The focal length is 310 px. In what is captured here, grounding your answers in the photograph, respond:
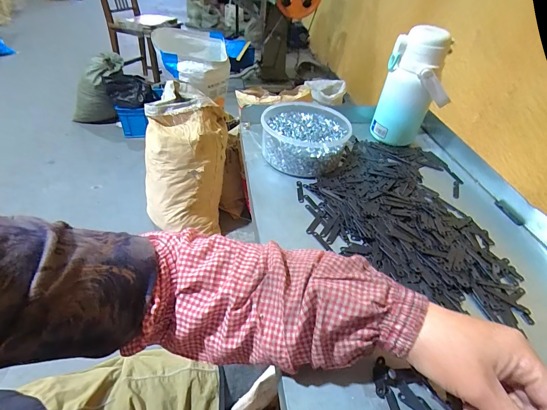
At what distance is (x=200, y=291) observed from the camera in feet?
0.884

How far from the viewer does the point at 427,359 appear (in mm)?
228

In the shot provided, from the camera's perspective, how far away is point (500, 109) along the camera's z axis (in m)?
1.326

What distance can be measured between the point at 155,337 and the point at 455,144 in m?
0.598

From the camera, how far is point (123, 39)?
2.159 meters

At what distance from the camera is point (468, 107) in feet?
4.870

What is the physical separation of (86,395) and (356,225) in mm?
430

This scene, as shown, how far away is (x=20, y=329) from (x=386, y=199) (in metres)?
0.429

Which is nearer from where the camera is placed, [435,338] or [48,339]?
[48,339]

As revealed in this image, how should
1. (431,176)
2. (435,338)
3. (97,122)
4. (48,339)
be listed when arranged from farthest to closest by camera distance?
(97,122) → (431,176) → (435,338) → (48,339)

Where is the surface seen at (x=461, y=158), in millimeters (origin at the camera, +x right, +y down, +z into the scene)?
(348, -85, 570)

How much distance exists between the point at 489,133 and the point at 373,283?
1.451 m

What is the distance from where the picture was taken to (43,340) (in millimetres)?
202

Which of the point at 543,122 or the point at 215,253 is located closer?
the point at 215,253

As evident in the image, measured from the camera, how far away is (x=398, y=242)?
39.3cm

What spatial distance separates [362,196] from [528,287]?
0.228m

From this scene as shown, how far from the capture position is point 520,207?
1.506ft

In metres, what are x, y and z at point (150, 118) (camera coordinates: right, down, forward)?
(-0.456, -0.320, 1.140)

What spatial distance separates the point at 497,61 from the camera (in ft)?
4.563

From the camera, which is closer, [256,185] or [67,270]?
[67,270]

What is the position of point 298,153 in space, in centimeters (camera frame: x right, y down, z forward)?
(4.0, -8.1, 48.4)

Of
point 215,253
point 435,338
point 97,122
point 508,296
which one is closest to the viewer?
point 435,338

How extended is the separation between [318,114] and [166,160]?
0.758 metres
